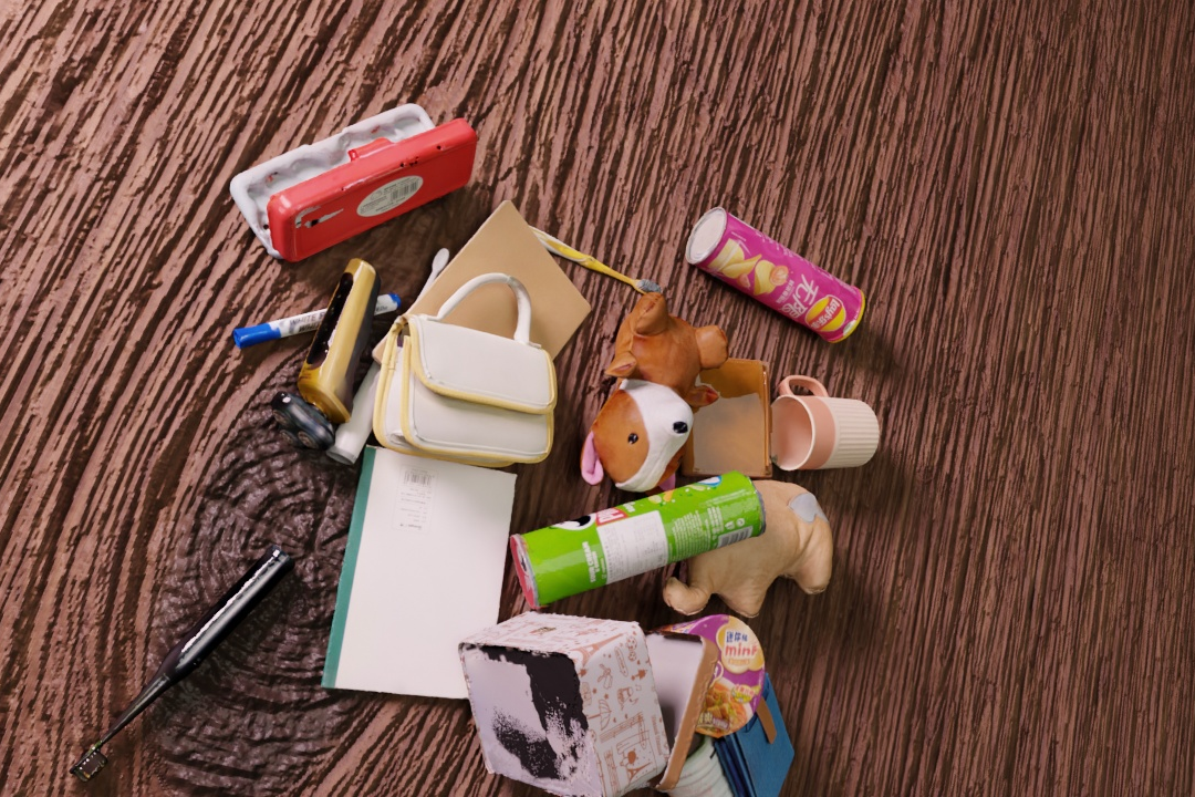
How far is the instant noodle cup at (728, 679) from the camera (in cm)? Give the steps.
Edge pixels: (700, 618), (742, 727)
Real size across the line of sight ≈ 11.5 cm
Apparent size = √((742 - 700)² + (727 - 618)²) = 117 px
Focal length ≈ 1020 px
Depth = focal length · real size / apparent size = 1020 · 11.5 / 117 = 100.3 cm
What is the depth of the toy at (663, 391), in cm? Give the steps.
Edge pixels: (655, 292), (592, 485)
Real size across the line of sight ≈ 20.2 cm
Apparent size = √((655 - 592)² + (485 - 292)²) = 203 px
Depth = focal length · real size / apparent size = 1020 · 20.2 / 203 = 101.5 cm
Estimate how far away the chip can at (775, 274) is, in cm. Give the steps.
Edge pixels: (692, 228), (859, 323)
Real size across the line of sight ≈ 21.6 cm
Apparent size = √((859 - 692)² + (323 - 228)²) = 192 px
Depth = focal length · real size / apparent size = 1020 · 21.6 / 192 = 114.8 cm
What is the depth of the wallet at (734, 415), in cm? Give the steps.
Edge pixels: (728, 358), (728, 472)
Real size across the line of sight ≈ 12.3 cm
Apparent size = 472 - 358 = 114 px
Depth = focal length · real size / apparent size = 1020 · 12.3 / 114 = 110.1 cm
